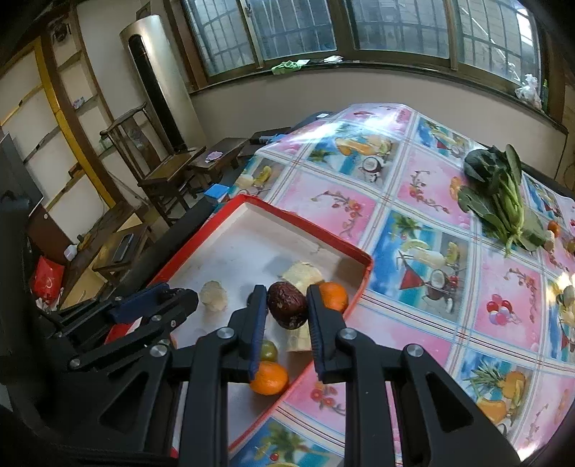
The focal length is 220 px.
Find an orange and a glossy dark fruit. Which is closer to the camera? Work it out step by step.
Orange: at (272, 378), depth ≈ 14.3 cm
Glossy dark fruit: at (286, 302), depth ≈ 10.7 cm
Compare the depths: 10.7 < 14.3
Closer to the camera: glossy dark fruit
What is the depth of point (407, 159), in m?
0.287
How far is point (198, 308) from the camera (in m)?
0.222
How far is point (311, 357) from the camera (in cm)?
17.3
